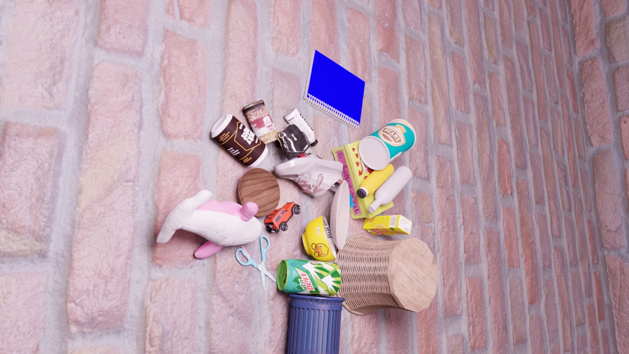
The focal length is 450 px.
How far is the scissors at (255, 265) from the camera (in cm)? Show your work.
Opposite edges: (240, 246), (264, 289)
Physical size parallel to the image plane ≈ 12.1 cm
Apparent size = √((264 - 240)² + (289 - 246)²) = 49 px
Distance = focal length · physical size / apparent size = 450 · 12.1 / 49 = 111.1 cm
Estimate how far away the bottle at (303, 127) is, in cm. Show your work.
Opposite edges: (288, 110), (315, 145)
Physical size parallel to the image plane ≈ 11.9 cm
Apparent size = √((315 - 288)² + (145 - 110)²) = 44 px
Distance = focal length · physical size / apparent size = 450 · 11.9 / 44 = 121.7 cm
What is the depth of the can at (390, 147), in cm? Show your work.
Opposite edges: (362, 161), (411, 125)
Physical size parallel to the image plane ≈ 17.2 cm
Apparent size = √((411 - 362)² + (161 - 125)²) = 61 px
Distance = focal length · physical size / apparent size = 450 · 17.2 / 61 = 126.9 cm
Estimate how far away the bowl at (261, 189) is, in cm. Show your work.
Opposite edges: (258, 168), (258, 216)
Physical size parallel to the image plane ≈ 11.9 cm
Apparent size = 216 - 168 = 48 px
Distance = focal length · physical size / apparent size = 450 · 11.9 / 48 = 111.6 cm
